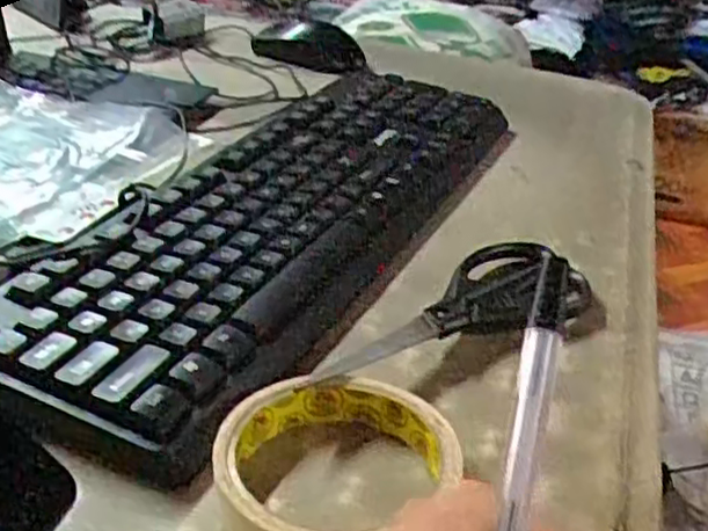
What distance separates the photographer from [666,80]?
7.097ft

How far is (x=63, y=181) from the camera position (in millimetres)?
446

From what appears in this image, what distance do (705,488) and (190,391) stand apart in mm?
1183

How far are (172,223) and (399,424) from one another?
6.85 inches

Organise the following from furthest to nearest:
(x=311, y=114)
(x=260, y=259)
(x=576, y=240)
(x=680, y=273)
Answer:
1. (x=680, y=273)
2. (x=311, y=114)
3. (x=576, y=240)
4. (x=260, y=259)

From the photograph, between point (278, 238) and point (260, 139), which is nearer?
point (278, 238)

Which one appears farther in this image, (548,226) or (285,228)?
(548,226)

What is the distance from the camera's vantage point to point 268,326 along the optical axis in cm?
37.1

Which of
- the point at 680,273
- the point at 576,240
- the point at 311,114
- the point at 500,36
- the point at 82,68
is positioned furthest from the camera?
the point at 680,273

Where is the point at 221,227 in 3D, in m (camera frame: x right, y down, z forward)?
(-0.071, -0.020, 0.425)

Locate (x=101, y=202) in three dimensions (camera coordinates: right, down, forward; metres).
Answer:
(-0.157, -0.039, 0.491)

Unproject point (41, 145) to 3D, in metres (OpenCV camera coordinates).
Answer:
(-0.189, -0.073, 0.478)

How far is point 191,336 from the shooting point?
1.129 ft

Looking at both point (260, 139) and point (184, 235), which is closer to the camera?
point (184, 235)

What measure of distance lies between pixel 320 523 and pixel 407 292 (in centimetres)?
17.5

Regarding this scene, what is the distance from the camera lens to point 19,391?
0.32 metres

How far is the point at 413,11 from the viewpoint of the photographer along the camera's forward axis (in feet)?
3.98

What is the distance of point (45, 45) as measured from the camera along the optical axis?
2.388 feet

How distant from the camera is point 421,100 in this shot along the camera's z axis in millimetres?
608

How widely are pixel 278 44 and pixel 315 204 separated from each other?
0.34m

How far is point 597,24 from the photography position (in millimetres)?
2397

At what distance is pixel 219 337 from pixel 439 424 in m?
0.10

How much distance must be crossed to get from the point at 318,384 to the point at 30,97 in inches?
14.72
